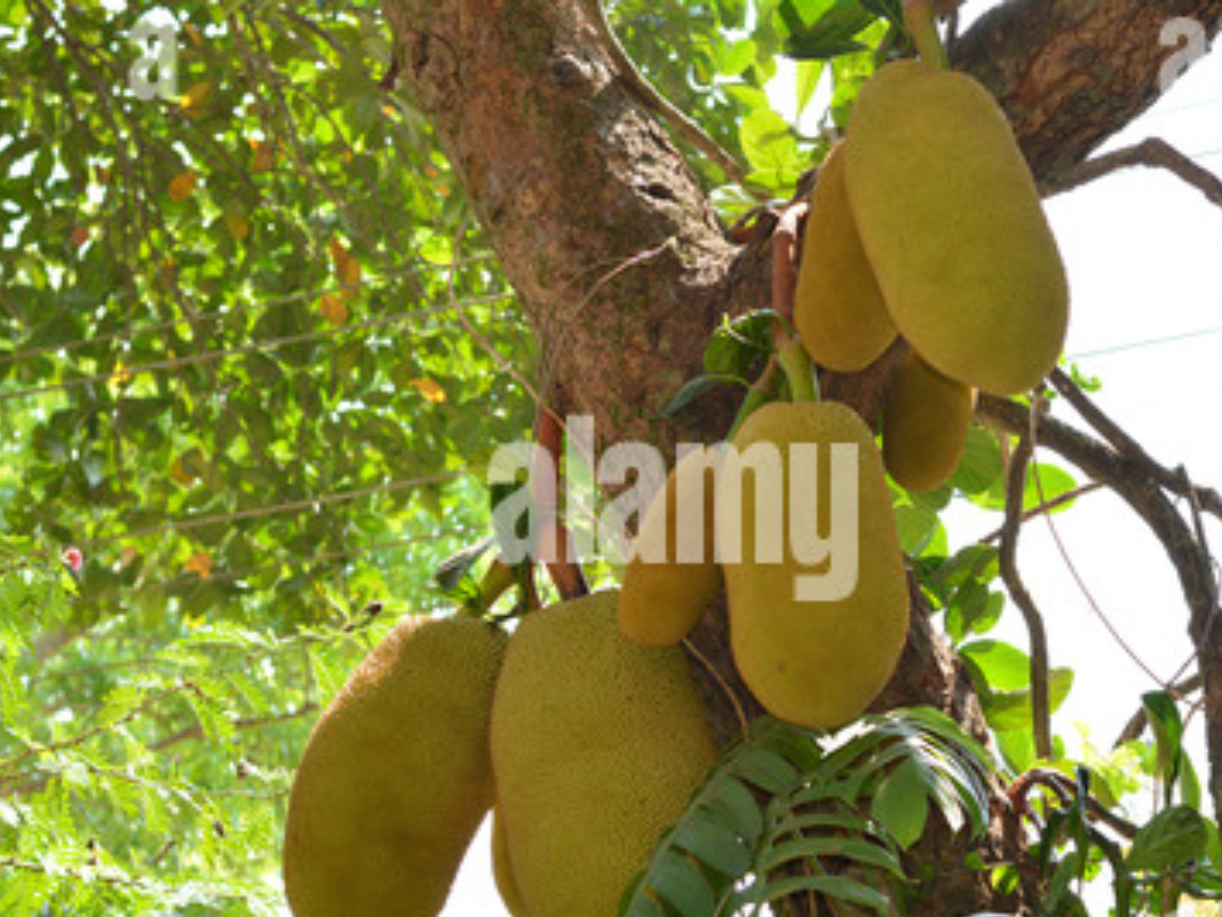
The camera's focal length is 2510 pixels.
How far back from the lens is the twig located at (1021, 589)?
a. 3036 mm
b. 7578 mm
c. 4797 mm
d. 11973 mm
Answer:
a
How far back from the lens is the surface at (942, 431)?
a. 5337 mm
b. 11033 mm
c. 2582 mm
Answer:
c
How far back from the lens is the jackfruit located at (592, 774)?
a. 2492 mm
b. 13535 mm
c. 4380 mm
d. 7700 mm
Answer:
a
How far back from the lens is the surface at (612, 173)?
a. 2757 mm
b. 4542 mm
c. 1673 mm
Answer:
a
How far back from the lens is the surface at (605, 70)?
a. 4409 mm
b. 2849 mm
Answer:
b
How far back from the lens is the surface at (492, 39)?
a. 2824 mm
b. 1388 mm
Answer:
a
